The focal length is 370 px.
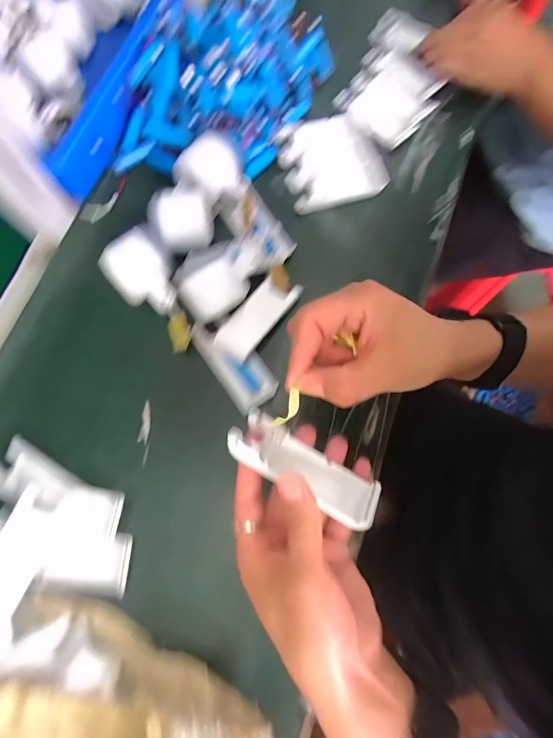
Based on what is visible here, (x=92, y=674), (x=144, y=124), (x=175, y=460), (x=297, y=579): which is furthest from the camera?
(x=144, y=124)

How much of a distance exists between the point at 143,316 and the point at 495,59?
49.6 centimetres

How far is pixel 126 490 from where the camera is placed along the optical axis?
366 millimetres

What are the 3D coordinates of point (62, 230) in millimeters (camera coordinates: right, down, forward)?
(-234, -151, 410)

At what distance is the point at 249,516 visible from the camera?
0.813 feet

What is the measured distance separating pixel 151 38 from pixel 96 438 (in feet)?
1.445

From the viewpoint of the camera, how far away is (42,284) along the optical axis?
1.320 ft

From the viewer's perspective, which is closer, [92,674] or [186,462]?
[92,674]

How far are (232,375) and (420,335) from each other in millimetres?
195

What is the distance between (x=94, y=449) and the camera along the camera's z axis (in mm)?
376

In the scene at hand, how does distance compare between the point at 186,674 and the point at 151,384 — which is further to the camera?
the point at 151,384

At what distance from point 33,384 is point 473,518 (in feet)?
1.527

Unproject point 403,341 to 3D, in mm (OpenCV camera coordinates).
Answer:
(77, -17, 228)

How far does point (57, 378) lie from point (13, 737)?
0.288m

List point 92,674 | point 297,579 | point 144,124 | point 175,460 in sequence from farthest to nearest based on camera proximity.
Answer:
point 144,124 > point 175,460 > point 92,674 > point 297,579

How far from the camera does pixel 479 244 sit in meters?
0.659

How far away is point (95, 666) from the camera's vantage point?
305 millimetres

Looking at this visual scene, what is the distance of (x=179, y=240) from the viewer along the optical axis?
395 millimetres

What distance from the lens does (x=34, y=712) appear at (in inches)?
11.11

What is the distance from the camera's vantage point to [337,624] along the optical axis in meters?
0.210

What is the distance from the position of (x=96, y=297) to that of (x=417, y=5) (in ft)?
2.193

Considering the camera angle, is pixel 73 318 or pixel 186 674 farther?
pixel 73 318

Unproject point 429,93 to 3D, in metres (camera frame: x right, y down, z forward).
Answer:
(0.194, -0.350, 0.476)
